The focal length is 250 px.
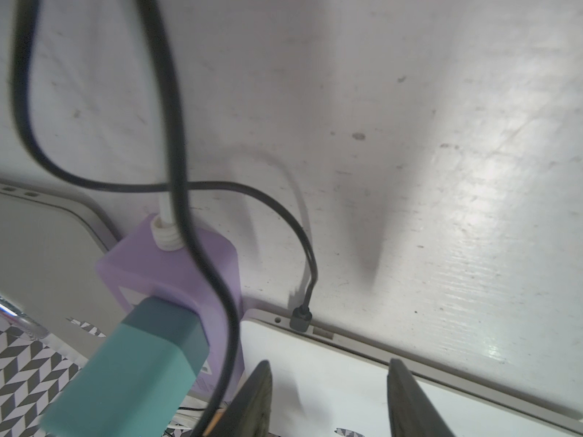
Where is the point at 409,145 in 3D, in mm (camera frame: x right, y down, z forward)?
(33, -19, 66)

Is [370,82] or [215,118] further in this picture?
[215,118]

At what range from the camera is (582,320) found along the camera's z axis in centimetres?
8.2

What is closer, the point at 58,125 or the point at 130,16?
the point at 130,16

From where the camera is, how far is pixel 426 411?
0.196ft

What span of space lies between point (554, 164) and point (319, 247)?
0.245ft

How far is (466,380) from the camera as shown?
122mm

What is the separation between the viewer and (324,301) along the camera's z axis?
12.6cm

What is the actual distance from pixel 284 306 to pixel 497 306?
99 millimetres

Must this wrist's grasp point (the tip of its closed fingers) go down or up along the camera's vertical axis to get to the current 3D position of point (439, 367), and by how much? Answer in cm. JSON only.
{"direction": "down", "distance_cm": 2.4}

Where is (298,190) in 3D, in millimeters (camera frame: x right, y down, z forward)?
(3, -9, 88)

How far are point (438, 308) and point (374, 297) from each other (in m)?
0.03

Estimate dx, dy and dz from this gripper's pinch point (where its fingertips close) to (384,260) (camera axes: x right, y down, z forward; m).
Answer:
(0.031, -0.037, 0.003)

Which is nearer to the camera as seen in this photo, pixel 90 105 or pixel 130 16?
pixel 130 16

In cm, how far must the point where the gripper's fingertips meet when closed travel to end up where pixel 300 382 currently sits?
9.0

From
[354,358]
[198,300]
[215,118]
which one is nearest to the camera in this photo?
[215,118]

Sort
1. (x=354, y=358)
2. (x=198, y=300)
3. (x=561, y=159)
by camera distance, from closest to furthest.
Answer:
1. (x=561, y=159)
2. (x=198, y=300)
3. (x=354, y=358)

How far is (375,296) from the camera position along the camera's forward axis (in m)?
0.11

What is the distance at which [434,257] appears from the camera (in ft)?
0.29

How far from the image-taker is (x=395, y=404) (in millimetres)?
63

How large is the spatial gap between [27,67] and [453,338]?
0.20 meters

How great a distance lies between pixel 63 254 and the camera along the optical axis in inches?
6.17

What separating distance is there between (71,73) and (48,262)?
0.470ft

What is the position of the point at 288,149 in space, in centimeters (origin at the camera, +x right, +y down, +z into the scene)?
(-0.1, -2.1, 8.0)

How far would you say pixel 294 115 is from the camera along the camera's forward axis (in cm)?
7.2

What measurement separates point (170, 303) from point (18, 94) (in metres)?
0.09

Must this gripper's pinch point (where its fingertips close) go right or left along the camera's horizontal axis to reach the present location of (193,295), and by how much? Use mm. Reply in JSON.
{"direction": "left", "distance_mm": 47}
